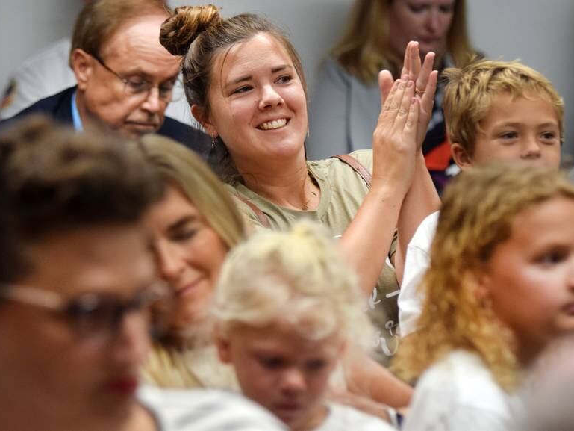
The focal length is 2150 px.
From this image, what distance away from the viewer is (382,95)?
19.2 feet

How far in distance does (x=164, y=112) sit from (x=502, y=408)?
4058mm

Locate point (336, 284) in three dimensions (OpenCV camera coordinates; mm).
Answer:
(83, 117, 3606)

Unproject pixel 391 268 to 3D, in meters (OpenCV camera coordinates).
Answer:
(0.28, 0.14, 5.78)

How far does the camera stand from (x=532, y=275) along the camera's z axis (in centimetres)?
377

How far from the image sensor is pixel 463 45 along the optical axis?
8.36 m

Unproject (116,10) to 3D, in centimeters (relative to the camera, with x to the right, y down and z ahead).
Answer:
(-59, -71, 742)

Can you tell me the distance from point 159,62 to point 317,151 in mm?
925

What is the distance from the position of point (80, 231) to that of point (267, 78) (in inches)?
123

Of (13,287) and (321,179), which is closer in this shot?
(13,287)

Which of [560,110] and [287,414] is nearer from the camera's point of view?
[287,414]

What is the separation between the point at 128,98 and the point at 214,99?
1387 millimetres

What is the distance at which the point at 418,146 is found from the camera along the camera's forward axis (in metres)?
5.75

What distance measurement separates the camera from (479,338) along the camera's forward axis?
3.78m

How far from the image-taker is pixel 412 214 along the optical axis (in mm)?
5735

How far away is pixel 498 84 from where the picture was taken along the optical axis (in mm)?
5970

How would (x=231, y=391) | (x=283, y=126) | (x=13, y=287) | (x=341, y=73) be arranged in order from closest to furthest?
(x=13, y=287) < (x=231, y=391) < (x=283, y=126) < (x=341, y=73)

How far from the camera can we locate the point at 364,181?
240 inches

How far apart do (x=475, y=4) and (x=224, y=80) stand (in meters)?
3.60

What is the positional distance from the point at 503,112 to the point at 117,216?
321 centimetres

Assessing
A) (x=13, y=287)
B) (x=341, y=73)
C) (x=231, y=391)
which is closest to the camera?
(x=13, y=287)

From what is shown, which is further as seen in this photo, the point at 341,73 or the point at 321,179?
the point at 341,73

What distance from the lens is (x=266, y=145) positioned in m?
5.79
